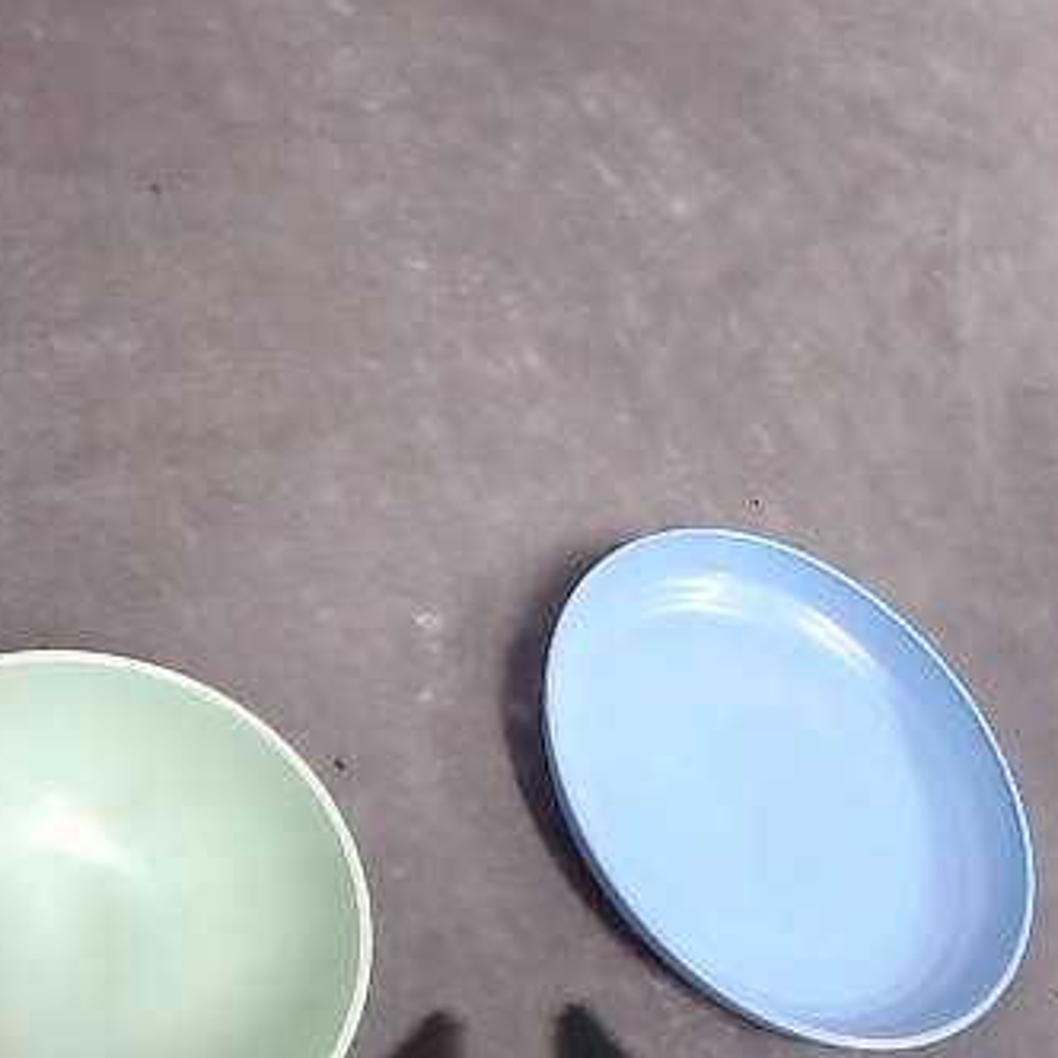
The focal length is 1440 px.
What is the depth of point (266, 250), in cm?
54.6
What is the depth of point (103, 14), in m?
0.57
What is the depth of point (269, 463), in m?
0.49
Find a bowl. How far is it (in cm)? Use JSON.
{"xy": [65, 928], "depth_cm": 37.2}
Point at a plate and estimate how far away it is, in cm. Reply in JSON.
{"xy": [788, 798], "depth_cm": 51.9}
